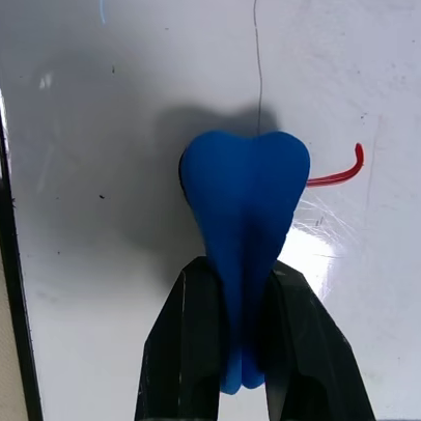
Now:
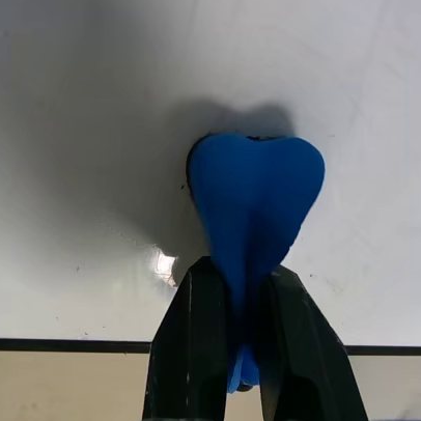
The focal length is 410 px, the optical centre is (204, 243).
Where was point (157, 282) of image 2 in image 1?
hidden
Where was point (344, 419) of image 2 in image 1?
on the gripper
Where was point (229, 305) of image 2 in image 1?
on the gripper
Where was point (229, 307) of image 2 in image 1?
on the gripper
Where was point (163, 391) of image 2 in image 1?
on the gripper
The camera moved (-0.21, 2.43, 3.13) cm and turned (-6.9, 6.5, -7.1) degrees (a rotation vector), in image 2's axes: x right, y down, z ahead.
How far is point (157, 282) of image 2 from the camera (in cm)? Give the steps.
Same point in image 1: hidden, so can't triangulate
Depth ≈ 15.1 cm
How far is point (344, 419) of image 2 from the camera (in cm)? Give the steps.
Same point in image 1: it moves with the camera, so can't triangulate
Depth ≈ 7.2 cm
